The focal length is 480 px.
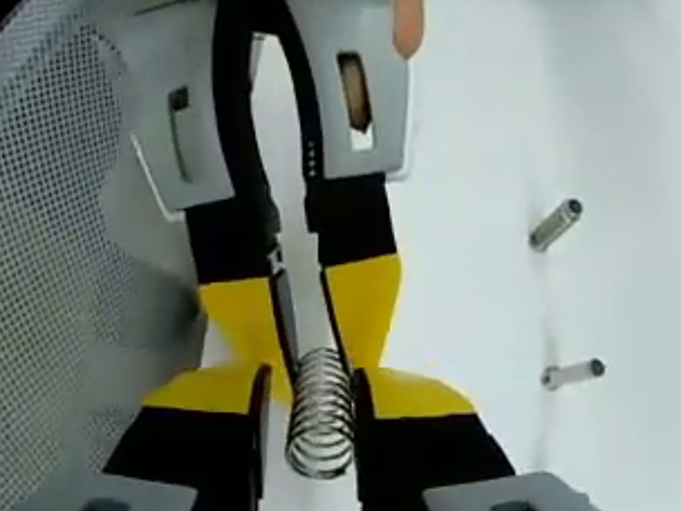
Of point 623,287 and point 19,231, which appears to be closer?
point 19,231

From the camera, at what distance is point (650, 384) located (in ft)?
0.95

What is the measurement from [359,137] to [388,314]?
0.163ft

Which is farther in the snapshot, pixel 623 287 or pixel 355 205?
pixel 623 287

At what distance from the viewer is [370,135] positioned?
0.13 m

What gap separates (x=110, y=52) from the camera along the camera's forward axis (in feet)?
0.76

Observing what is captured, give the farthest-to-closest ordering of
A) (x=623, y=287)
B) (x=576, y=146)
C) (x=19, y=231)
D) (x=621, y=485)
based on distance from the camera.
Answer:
(x=576, y=146) > (x=623, y=287) > (x=621, y=485) > (x=19, y=231)

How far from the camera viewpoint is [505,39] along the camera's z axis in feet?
1.27

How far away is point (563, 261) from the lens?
0.32 meters

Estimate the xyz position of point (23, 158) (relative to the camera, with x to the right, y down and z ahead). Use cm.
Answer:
(-15.8, -4.2, 19.5)

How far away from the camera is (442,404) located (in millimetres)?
94

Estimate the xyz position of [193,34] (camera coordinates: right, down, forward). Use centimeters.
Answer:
(-4.1, -6.1, 11.7)

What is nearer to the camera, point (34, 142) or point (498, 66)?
point (34, 142)

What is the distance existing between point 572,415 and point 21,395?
1.079ft

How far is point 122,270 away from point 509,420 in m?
0.26

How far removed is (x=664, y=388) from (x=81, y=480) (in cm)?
36.8

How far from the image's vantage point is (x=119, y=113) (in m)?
0.25

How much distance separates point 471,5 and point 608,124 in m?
0.17

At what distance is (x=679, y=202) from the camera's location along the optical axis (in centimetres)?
34.1

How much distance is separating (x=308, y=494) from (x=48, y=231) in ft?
0.68

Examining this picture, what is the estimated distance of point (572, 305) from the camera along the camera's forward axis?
12.09 inches

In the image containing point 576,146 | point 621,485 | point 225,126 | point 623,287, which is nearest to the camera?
point 225,126

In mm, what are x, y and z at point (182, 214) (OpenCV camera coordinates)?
(-45, -11, 130)
